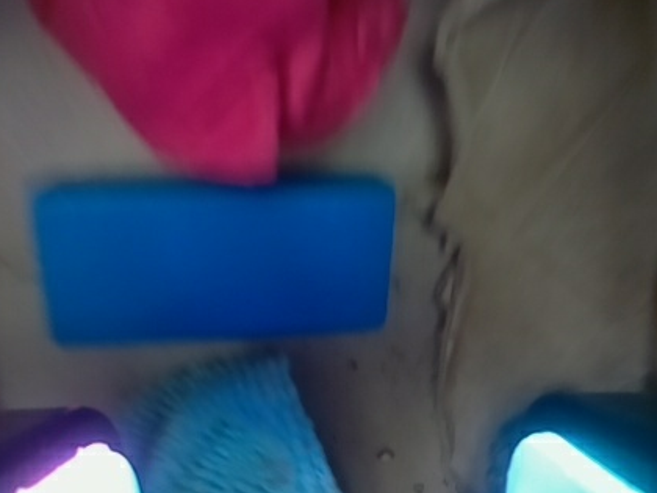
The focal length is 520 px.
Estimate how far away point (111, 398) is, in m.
0.107
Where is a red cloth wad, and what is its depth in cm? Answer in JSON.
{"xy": [216, 11], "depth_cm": 6.1}
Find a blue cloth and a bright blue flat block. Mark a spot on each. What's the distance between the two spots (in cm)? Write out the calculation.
Blue cloth: at (247, 492), depth: about 9.0 cm
Bright blue flat block: at (216, 260), depth: about 9.0 cm
Gap in the image plane: about 4.1 cm
Depth gap = 9.0 - 9.0 = 0.0 cm
Total distance = sqrt(gap in the image plane^2 + depth gap^2) = sqrt(4.1^2 + 0.0^2) = 4.1 cm
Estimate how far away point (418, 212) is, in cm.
10.9
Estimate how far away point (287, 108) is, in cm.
6.9
